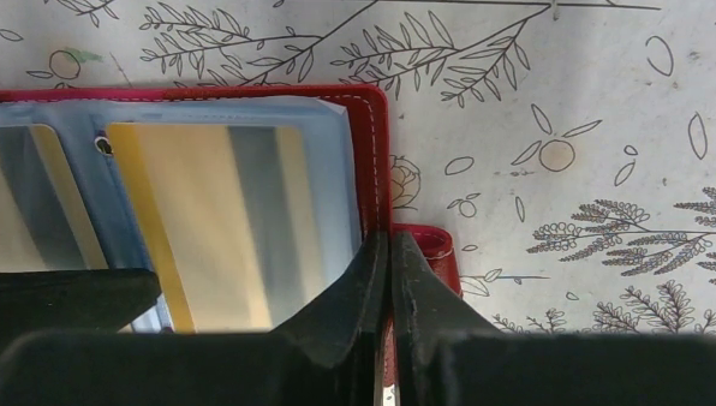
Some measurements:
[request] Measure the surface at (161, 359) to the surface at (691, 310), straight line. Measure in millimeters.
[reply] 166 mm
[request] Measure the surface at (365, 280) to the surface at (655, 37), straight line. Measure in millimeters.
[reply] 87 mm
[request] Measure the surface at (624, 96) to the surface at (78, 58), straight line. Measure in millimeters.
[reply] 140 mm
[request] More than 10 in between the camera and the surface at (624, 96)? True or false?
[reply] false
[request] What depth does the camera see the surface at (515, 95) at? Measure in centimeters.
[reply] 12.6 cm
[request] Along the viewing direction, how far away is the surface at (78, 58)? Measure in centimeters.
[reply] 13.9 cm
